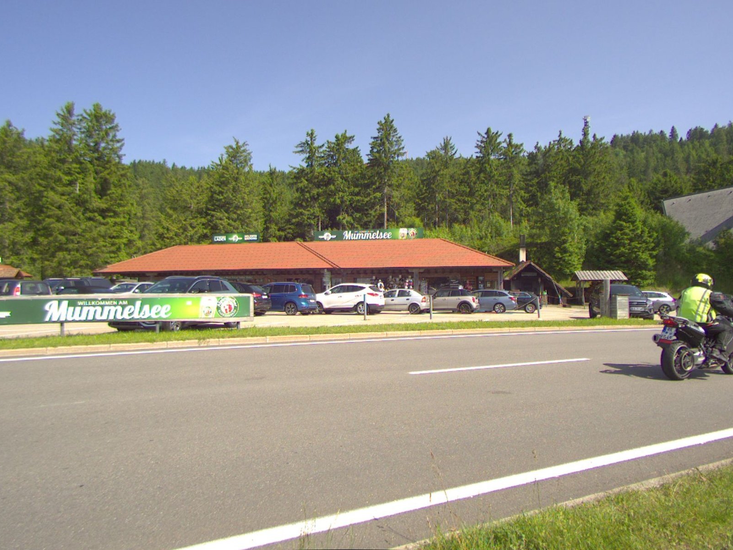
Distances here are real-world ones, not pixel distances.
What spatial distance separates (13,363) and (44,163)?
50.0 m

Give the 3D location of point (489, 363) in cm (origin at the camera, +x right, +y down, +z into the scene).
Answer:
(209, 146, 776)

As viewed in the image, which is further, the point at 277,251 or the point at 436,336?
the point at 277,251

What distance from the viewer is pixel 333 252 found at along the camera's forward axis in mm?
42737

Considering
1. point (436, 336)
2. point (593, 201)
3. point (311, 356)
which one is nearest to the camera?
point (311, 356)

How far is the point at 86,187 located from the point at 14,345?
45216 millimetres

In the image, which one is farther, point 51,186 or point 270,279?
point 51,186

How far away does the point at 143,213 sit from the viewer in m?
72.9

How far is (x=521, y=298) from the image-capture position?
1184 inches

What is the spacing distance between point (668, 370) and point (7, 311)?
11865 millimetres

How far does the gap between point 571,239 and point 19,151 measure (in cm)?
5946

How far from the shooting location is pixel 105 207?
50.8 metres

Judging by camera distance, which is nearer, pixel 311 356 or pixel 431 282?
pixel 311 356

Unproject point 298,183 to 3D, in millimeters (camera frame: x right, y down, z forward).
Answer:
(-10757, -14021, 71451)

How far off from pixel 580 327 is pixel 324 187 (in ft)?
194

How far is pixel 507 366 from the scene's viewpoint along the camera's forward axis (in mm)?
7542

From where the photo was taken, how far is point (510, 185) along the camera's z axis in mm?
75706

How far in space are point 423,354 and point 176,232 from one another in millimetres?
65606

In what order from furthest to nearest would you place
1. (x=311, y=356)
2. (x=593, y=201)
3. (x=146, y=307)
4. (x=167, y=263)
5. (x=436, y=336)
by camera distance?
1. (x=593, y=201)
2. (x=167, y=263)
3. (x=436, y=336)
4. (x=146, y=307)
5. (x=311, y=356)

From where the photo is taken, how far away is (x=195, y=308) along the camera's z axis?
1003cm

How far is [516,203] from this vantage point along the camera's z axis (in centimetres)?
7545

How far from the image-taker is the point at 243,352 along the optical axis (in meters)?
8.26

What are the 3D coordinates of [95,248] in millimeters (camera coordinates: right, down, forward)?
(-26884, -2566, 43966)
